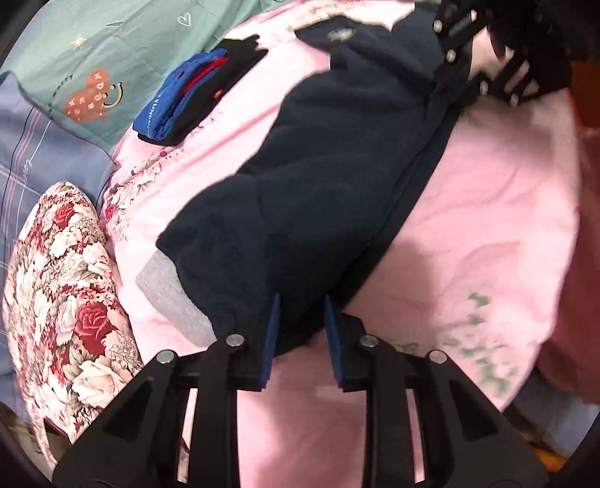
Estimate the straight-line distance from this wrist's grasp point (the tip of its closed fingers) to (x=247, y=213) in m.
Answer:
0.061

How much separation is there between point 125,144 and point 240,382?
62.0cm

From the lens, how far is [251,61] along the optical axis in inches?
13.57

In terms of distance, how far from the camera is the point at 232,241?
13.8cm

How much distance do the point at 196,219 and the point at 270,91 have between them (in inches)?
9.57

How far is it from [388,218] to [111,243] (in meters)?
0.453

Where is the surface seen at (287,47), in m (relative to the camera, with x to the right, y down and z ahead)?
(-0.025, -0.376, 0.341)

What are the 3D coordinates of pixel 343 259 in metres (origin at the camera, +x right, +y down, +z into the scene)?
(0.024, 0.011, 0.124)

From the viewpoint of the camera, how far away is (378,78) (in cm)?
16.4

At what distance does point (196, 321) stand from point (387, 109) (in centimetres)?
21.2

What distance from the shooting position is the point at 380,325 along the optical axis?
0.374 ft

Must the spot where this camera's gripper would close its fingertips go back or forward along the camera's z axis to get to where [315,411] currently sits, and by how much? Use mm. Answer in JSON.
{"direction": "back", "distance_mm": 21}

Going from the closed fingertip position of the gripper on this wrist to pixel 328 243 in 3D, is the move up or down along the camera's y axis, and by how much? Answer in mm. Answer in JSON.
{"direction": "up", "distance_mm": 32}

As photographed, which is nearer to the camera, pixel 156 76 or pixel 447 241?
pixel 447 241

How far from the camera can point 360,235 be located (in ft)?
0.413

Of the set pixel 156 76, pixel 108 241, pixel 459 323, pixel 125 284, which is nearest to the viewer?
pixel 459 323

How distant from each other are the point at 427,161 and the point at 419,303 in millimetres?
92

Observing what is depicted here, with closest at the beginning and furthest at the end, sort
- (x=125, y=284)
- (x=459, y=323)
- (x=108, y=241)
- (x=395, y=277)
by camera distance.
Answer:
(x=459, y=323)
(x=395, y=277)
(x=125, y=284)
(x=108, y=241)

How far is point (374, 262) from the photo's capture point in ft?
0.409

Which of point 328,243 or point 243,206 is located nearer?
point 328,243

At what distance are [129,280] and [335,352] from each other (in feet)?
1.034

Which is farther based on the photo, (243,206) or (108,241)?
(108,241)

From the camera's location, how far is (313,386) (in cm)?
11.8

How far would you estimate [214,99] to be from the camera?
13.11 inches

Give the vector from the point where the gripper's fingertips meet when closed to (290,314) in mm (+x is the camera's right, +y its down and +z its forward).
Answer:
(-4, 6, -11)

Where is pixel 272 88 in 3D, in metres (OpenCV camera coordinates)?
(-0.040, -0.222, 0.288)

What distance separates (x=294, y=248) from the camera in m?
0.125
